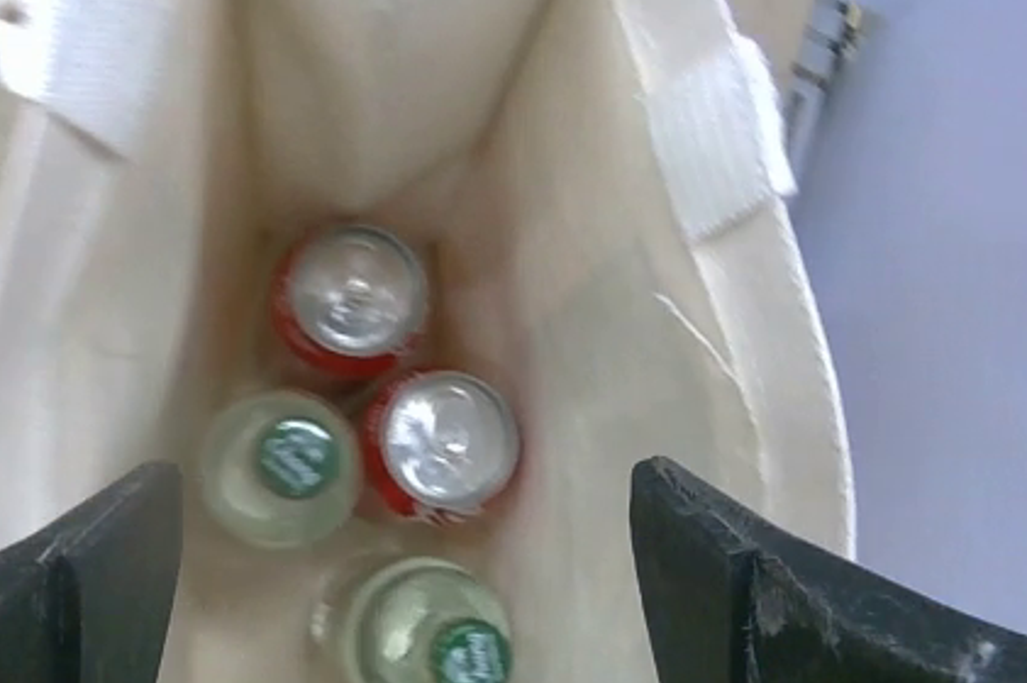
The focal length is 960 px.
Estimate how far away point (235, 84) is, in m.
0.307
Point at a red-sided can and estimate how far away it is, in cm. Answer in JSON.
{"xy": [437, 432], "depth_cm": 37.8}
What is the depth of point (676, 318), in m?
0.238
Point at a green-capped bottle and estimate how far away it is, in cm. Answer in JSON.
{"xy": [281, 452], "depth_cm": 30.9}
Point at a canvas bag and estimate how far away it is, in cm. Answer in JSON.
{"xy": [513, 79], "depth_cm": 34.2}
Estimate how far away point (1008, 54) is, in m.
0.493
